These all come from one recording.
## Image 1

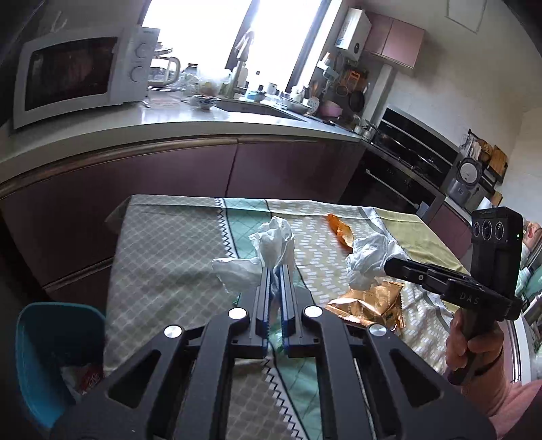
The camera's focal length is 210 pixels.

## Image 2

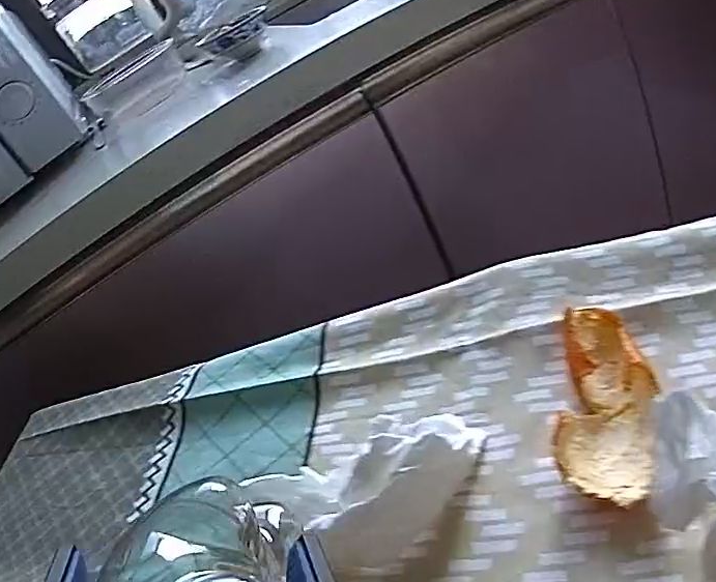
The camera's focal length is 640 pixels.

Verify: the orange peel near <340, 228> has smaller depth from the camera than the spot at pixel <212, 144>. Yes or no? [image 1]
yes
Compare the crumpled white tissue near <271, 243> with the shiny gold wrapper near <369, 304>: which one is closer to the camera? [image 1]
the crumpled white tissue
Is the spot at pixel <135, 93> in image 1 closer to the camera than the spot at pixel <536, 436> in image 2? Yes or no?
no
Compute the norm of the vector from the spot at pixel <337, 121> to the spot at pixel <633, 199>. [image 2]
41.3 cm
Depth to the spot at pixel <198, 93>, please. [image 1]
86.5 cm
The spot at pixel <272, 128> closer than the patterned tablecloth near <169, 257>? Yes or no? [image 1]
no
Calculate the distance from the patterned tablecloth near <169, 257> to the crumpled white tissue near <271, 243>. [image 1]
17.1 cm
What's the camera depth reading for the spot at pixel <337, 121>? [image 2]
59.5 cm
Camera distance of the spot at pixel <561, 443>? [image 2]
22.0 cm
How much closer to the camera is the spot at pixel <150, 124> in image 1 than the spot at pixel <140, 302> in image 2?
21.3 cm
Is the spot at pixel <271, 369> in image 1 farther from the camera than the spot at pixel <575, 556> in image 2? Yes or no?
no
